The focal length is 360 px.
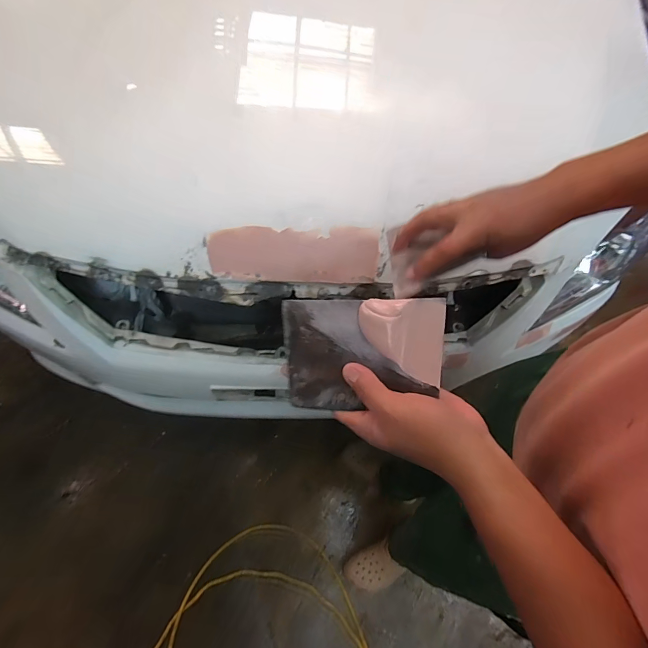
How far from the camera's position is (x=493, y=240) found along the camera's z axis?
14.44 inches

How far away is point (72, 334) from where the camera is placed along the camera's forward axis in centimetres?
74.2

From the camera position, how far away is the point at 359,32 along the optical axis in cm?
200.9

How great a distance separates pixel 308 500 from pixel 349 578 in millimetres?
264

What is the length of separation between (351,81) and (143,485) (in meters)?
1.685

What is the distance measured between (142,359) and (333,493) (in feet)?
2.807

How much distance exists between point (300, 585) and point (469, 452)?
1.155 metres

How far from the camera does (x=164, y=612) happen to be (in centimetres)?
111.6

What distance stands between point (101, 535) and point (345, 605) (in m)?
0.821

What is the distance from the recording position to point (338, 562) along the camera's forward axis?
1179 mm

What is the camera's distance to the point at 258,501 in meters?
1.270

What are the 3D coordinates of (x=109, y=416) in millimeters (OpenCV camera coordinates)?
(-772, 335, 1314)

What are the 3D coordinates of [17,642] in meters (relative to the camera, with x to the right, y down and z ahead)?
(-0.895, 0.932, 1.065)

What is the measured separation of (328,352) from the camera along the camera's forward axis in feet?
1.078

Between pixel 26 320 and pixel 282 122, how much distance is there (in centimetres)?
93.2

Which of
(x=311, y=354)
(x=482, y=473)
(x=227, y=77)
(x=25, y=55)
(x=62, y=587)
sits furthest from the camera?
(x=62, y=587)

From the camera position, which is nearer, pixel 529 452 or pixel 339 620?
pixel 529 452

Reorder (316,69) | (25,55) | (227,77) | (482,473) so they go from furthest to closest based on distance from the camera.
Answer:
(316,69) > (227,77) > (25,55) > (482,473)

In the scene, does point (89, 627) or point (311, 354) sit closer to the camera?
point (311, 354)

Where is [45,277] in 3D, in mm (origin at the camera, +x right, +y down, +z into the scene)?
(-532, -88, 695)

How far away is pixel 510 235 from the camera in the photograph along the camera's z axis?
36.5 cm

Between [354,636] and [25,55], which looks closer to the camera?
[25,55]

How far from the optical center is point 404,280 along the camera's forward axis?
0.396 metres
